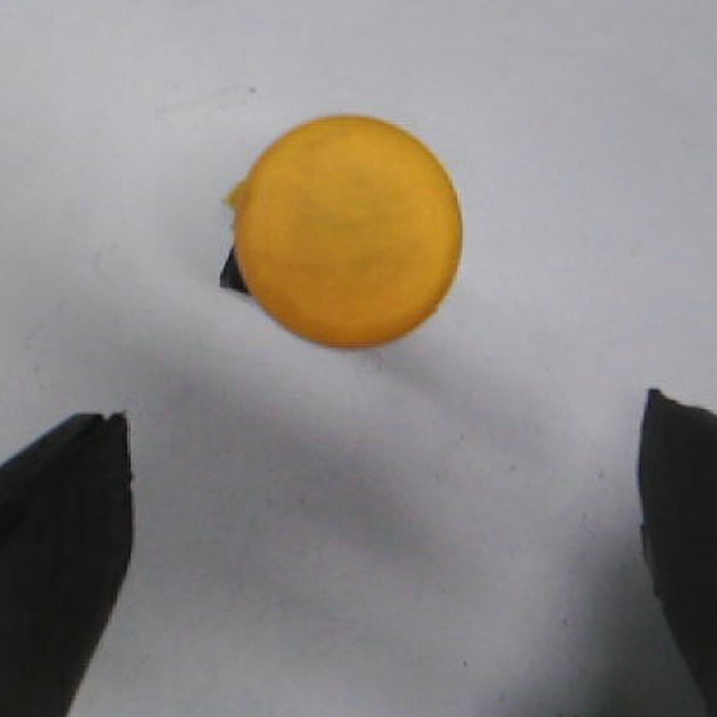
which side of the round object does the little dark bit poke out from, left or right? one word Left
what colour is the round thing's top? It's yellow-orange.
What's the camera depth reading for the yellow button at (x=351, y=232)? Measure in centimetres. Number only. 14.0
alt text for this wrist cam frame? A round yellow-orange object on a pale surface, with dark gripper fingers at both sides of the frame.
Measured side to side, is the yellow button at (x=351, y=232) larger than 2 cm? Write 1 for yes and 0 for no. 1
